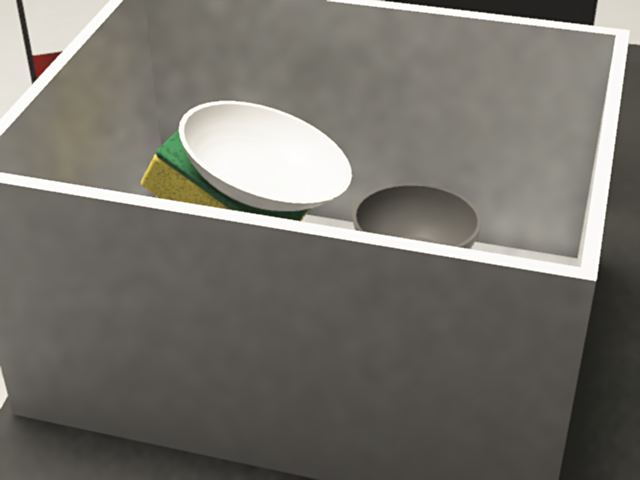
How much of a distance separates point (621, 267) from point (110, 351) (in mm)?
455

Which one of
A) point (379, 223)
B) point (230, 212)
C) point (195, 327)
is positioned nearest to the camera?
point (230, 212)

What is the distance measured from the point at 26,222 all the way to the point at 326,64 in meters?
0.316

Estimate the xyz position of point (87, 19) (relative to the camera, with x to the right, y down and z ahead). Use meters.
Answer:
(-0.572, -0.542, 2.781)

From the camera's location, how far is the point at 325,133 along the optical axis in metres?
0.974

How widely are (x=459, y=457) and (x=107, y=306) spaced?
253 millimetres

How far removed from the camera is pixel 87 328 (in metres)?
0.767

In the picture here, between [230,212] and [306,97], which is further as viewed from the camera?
[306,97]

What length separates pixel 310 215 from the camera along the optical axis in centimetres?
103.4

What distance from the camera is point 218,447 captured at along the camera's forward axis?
807 mm

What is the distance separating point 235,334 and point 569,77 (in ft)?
1.132

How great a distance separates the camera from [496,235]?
3.252 feet

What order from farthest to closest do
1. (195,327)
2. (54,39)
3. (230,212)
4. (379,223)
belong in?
(54,39), (379,223), (195,327), (230,212)

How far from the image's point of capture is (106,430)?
0.830 m

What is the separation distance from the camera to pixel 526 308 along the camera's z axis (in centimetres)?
65.2

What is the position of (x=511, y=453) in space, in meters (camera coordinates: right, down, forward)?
(0.123, 0.138, 0.729)

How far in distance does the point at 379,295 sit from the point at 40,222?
0.725 ft

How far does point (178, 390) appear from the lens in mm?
780

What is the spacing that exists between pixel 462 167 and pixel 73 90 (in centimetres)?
32.9

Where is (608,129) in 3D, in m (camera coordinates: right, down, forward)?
(0.190, -0.073, 0.746)

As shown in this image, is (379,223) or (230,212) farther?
(379,223)

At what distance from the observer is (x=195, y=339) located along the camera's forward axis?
0.744 m
